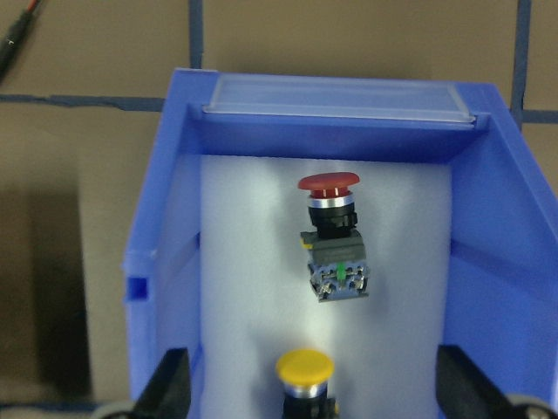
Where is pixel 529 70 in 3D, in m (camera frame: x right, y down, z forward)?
(0.189, -0.106, 0.306)

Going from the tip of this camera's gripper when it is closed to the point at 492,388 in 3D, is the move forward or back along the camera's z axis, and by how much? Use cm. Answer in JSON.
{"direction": "back", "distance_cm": 4.6}

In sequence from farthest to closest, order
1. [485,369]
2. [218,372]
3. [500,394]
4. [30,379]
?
1. [30,379]
2. [218,372]
3. [485,369]
4. [500,394]

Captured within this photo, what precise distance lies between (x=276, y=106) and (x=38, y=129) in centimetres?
18.7

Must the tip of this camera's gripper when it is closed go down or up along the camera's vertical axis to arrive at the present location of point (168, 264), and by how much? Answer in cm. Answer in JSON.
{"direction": "up", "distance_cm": 3.1}

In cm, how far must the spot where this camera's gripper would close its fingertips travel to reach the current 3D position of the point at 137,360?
7.7

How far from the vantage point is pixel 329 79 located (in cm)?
25.6

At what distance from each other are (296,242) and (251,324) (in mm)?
67

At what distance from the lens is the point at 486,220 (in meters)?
0.244

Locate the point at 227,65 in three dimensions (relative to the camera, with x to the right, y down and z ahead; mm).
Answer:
(-40, -106, 298)

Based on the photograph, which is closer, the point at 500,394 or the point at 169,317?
the point at 500,394

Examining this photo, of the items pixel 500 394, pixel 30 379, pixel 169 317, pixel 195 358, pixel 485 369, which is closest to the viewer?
pixel 500 394

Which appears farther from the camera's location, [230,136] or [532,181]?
[230,136]

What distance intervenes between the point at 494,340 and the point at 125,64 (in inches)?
12.03

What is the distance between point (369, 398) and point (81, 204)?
0.258 metres

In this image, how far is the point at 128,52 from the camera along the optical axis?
0.965 ft

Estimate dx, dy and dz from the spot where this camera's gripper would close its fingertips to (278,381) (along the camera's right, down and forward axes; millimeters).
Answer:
(-13, 67, 132)

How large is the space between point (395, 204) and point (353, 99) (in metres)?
0.082

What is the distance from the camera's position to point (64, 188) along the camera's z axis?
1.000ft

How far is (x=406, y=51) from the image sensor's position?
301 mm

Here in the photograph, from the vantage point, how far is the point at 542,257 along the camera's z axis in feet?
0.646

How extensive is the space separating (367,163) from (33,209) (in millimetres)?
250

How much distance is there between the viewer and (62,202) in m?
0.306

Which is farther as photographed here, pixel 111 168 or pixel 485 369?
pixel 111 168

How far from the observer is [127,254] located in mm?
170

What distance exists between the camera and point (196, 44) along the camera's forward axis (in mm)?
295

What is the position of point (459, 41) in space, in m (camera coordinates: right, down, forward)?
(0.133, -0.125, 0.302)
